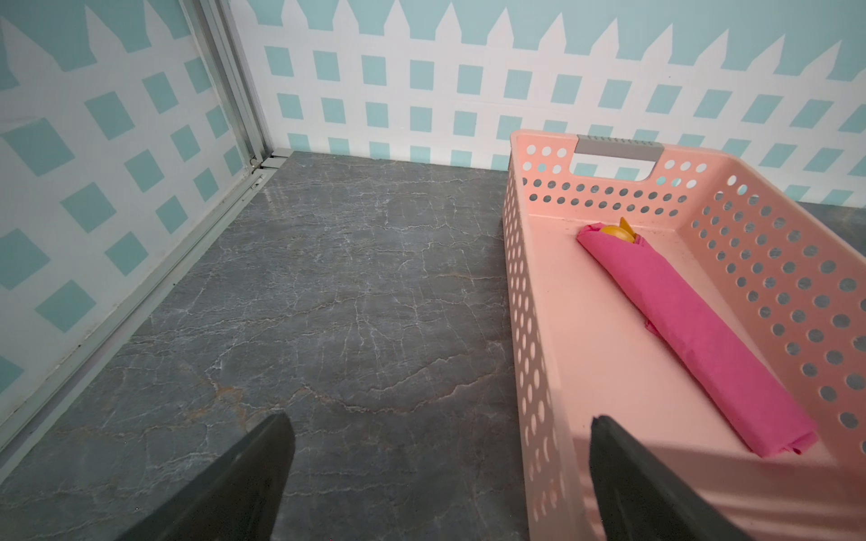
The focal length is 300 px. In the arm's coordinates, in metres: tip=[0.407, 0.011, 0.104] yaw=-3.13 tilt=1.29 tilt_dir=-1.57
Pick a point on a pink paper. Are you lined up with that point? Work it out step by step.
Pink paper: at (768, 419)
Going straight down, the gripper lands at: (425, 507)
Offset right in the image ~ 0.203 m
Offset up in the image ~ 0.037 m
Image right, in the arm's axes = (cos(yaw), sin(yaw)) = (cos(-3.13), sin(-3.13)) = (-1.000, -0.012)
Image up, in the arm's axes = (-sin(yaw), cos(yaw)) = (0.012, -1.000)
Move = offset right * image right + offset up * image up = 0.203 * (-1.000, -0.012) + 0.037 * (0.012, -1.000) = (-0.203, -0.039) m
Goal = tip + move = (0.407, 0.011) + (-0.203, -0.039) = (0.204, -0.028) m
Distance to move = sqrt((-0.203)**2 + (-0.039)**2) = 0.207 m
Lined up (within 0.02 m)? 0.207 >= 0.02, so no
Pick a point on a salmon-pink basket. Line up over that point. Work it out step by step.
Salmon-pink basket: at (777, 275)
Going straight down, the gripper lands at: (425, 507)
Offset right in the image ~ 0.261 m
Offset up in the image ~ 0.124 m
Image right, in the arm's axes = (cos(yaw), sin(yaw)) = (cos(-3.13), sin(-3.13)) = (-1.000, -0.012)
Image up, in the arm's axes = (-sin(yaw), cos(yaw)) = (0.012, -1.000)
Move = offset right * image right + offset up * image up = 0.261 * (-1.000, -0.012) + 0.124 * (0.012, -1.000) = (-0.260, -0.127) m
Goal = tip + move = (0.407, 0.011) + (-0.260, -0.127) = (0.147, -0.116) m
Distance to move = sqrt((-0.260)**2 + (-0.127)**2) = 0.289 m
Lined up before moving (within 0.02 m)? 0.289 >= 0.02, so no
